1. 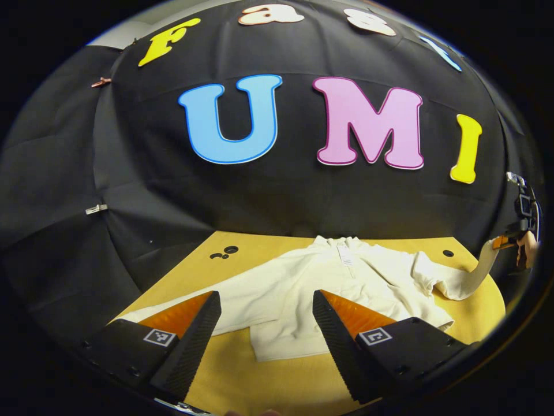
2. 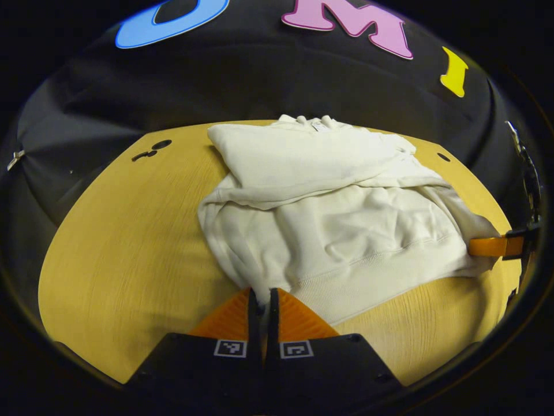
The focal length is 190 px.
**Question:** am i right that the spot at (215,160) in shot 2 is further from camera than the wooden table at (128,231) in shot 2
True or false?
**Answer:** true

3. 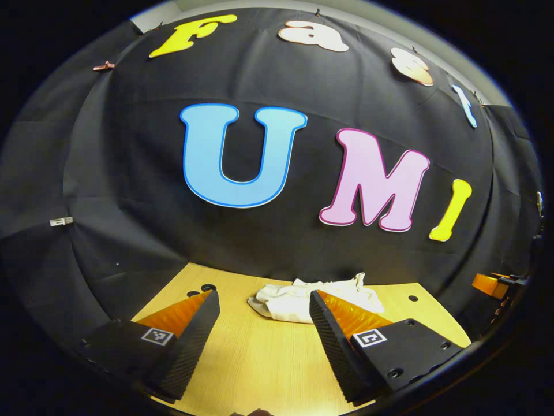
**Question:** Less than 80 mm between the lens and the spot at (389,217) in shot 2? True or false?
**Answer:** false

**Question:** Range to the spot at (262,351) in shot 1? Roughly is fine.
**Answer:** The depth is 241 mm.

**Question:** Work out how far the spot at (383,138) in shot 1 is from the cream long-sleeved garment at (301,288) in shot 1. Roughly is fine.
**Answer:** It comes to 520 mm.

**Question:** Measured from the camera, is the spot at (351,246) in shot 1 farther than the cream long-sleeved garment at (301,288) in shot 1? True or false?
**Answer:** true

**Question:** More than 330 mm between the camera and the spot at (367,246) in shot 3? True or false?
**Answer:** true

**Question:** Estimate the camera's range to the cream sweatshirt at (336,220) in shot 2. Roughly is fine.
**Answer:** Looks like 177 mm.

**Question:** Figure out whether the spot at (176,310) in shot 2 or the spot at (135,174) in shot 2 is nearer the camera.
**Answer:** Looks like the spot at (176,310) in shot 2.

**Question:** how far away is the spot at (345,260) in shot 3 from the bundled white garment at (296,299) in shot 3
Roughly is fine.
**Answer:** Roughly 218 mm in a straight line.

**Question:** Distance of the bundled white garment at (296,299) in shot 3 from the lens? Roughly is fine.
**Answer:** I'd say 513 mm.

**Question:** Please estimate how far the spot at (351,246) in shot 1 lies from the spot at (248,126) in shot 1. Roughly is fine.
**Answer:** Somewhere around 553 mm.

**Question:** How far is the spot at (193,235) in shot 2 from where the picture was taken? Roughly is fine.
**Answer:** The spot at (193,235) in shot 2 sits about 180 mm away.

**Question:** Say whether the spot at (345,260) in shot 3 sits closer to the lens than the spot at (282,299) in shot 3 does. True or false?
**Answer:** false

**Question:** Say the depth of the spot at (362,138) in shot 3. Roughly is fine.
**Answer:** The depth is 437 mm.

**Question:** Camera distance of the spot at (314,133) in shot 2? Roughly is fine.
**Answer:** Maybe 318 mm.

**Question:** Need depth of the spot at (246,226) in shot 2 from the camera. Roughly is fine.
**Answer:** Somewhere near 180 mm.

